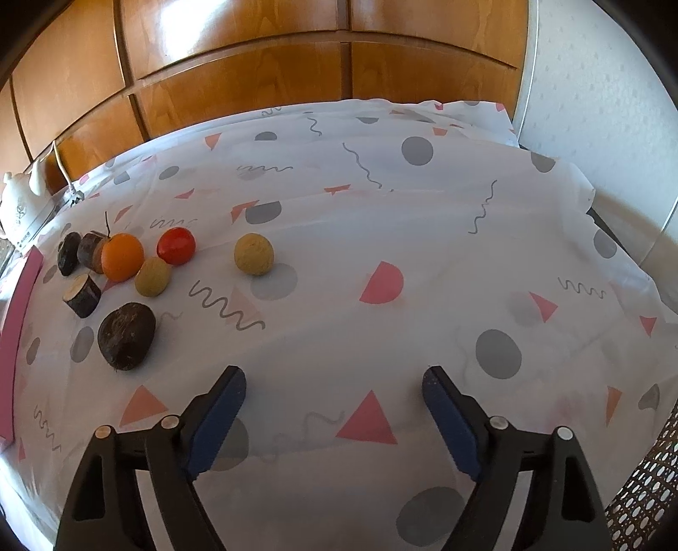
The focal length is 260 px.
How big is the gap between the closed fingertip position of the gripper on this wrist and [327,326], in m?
0.021

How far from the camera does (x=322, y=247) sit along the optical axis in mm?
172

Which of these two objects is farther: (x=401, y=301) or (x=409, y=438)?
(x=401, y=301)

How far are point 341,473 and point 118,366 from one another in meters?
0.133

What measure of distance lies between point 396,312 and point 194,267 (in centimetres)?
14.1

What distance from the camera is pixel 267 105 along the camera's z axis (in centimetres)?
35.1

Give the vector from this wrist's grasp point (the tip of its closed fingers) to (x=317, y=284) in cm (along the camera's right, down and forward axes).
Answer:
(-1.0, -4.3, 2.5)

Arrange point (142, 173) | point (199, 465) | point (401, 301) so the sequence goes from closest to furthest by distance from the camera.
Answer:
point (199, 465)
point (401, 301)
point (142, 173)

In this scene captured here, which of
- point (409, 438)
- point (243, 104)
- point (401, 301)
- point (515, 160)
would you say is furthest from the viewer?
point (243, 104)

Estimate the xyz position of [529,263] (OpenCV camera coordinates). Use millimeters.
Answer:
(152, -25, 158)

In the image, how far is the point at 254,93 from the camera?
327 mm

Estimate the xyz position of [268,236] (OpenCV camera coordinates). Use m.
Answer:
(-0.046, -0.043, 0.182)

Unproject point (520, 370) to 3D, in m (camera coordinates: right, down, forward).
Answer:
(0.103, 0.041, 0.111)

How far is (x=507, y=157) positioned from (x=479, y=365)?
203mm

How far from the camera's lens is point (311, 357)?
0.410ft

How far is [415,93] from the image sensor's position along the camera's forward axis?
13.88 inches

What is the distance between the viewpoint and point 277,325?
13.8cm

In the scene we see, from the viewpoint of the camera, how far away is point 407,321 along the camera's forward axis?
136 millimetres

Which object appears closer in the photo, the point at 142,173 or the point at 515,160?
the point at 515,160

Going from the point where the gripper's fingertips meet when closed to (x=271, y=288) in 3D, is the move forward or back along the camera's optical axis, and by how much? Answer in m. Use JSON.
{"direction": "forward", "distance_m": 0.025}

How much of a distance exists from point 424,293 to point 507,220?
12.5cm

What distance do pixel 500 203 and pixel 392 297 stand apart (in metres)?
0.159

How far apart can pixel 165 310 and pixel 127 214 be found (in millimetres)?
192

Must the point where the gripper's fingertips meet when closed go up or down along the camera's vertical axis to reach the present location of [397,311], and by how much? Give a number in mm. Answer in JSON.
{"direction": "up", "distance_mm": 28}

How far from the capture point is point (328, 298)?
14.7 centimetres

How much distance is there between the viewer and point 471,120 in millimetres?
306

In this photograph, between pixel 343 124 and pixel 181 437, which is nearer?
pixel 181 437
